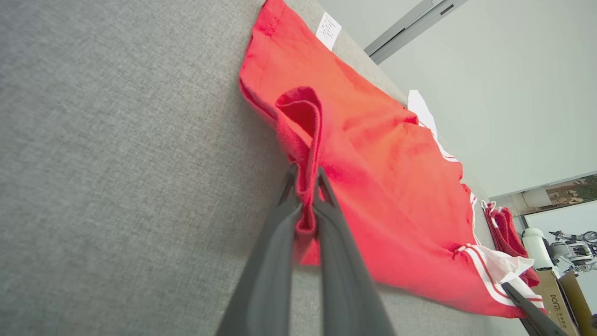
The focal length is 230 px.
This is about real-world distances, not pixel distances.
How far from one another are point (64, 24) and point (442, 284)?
1.127 ft

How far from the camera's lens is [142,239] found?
0.101 metres

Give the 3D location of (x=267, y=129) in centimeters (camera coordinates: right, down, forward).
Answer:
(-2.2, -2.3, 16.3)

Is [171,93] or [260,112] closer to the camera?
[171,93]

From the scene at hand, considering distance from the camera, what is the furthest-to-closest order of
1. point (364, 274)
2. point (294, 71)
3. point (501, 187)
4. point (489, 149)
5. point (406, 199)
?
point (501, 187), point (489, 149), point (406, 199), point (294, 71), point (364, 274)

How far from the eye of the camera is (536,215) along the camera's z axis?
3089mm

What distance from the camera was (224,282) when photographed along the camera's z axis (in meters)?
0.118

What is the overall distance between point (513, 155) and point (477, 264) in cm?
92.9

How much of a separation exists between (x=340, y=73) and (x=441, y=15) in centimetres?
57.5

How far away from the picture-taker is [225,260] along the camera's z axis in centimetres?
12.0

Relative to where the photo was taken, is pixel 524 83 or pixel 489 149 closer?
pixel 524 83

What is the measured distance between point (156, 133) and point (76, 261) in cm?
6.5

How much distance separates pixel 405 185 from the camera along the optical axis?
256mm

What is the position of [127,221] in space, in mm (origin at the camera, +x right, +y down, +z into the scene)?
(-78, 28, 100)

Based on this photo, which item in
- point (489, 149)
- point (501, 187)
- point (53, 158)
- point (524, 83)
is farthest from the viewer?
point (501, 187)

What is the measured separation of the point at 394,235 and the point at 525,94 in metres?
0.884

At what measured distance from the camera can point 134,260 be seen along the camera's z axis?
0.098 meters

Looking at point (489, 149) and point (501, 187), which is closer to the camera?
point (489, 149)

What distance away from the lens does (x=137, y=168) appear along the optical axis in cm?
10.8

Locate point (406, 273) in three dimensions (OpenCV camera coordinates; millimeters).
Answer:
(92, 97, 191)

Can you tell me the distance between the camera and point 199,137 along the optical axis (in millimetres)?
131

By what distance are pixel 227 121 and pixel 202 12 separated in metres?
0.089

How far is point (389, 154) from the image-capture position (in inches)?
10.14
